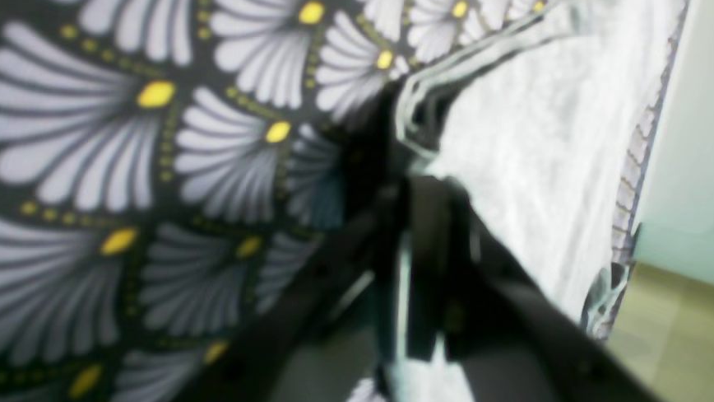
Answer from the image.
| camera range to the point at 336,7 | 11.3 cm. |
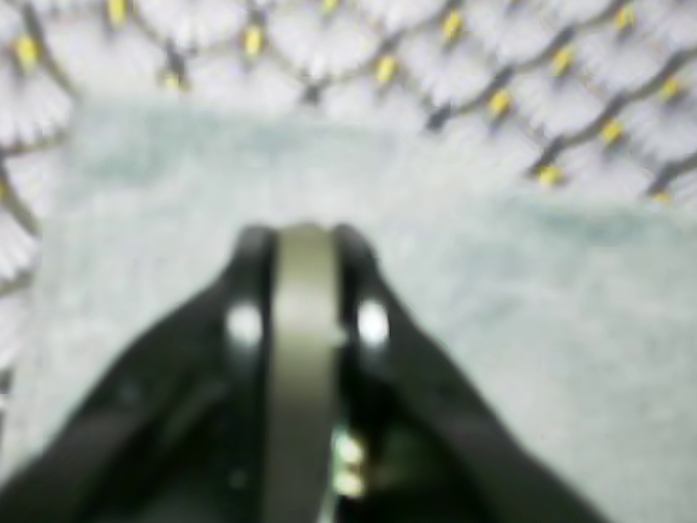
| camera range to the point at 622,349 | 24.7 cm. |
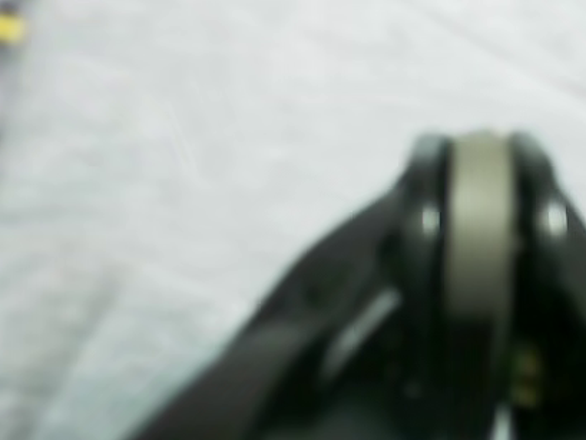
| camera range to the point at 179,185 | 21.2 cm. |
